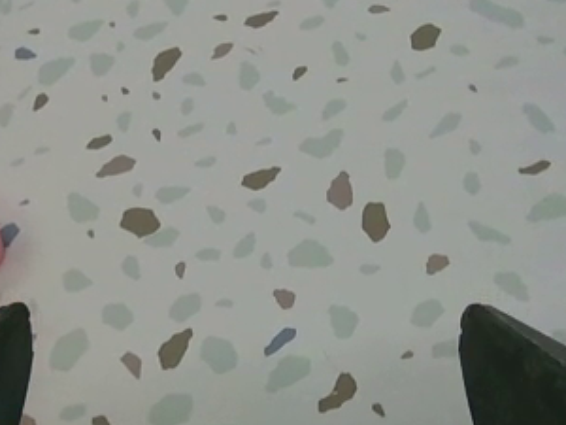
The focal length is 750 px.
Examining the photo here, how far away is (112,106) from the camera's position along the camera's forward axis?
0.400 m

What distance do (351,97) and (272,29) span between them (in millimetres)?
68

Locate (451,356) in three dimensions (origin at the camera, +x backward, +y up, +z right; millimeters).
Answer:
(-298, -57, 67)

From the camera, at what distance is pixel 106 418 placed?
30.7 cm

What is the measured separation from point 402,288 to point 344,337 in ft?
0.108

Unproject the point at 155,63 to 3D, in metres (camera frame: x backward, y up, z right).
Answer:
(-0.412, 0.083, -0.071)

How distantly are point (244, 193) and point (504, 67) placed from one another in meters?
0.142

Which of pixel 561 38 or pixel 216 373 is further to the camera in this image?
pixel 561 38

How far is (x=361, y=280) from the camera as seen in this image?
0.322 m

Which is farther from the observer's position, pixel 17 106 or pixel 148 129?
pixel 17 106

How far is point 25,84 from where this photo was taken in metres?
0.422

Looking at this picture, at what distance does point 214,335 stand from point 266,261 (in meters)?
0.041

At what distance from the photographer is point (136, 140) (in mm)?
385

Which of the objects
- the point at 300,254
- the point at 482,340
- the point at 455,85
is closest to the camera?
the point at 482,340

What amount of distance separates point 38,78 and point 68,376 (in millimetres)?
186

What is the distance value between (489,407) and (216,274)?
0.703ft

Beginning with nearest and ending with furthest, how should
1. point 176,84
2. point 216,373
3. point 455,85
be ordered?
point 216,373, point 455,85, point 176,84

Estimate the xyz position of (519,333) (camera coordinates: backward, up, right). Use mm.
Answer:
(-122, -20, 39)

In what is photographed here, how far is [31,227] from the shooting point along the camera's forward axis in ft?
1.204

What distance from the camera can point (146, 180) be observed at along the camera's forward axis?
0.371 meters

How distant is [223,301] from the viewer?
328 mm

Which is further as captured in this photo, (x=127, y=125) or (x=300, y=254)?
(x=127, y=125)

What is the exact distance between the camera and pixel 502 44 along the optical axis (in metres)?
0.378
